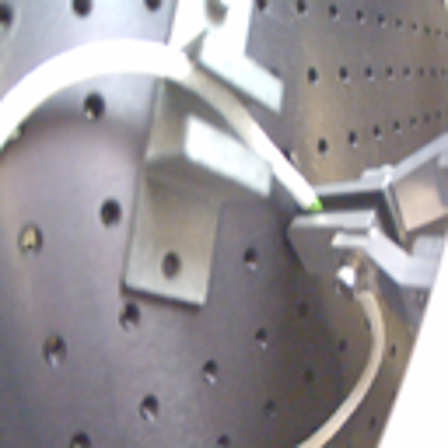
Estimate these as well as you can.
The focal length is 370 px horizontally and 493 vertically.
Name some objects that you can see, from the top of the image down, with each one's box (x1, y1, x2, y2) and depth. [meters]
1. metal bracket: [168, 0, 284, 112]; 0.122 m
2. metal bracket: [126, 84, 273, 304]; 0.090 m

